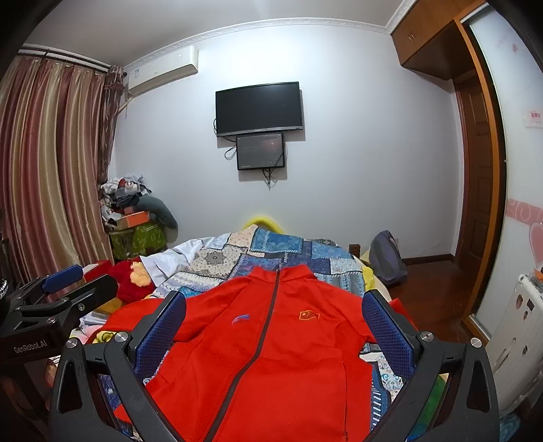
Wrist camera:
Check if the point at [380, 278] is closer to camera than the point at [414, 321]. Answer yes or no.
no
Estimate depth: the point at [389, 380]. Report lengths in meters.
0.27 m
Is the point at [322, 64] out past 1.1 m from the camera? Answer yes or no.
yes
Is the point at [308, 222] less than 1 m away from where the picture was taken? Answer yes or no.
no
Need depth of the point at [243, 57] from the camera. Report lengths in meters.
1.46 m
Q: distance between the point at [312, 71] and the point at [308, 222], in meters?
1.40 m
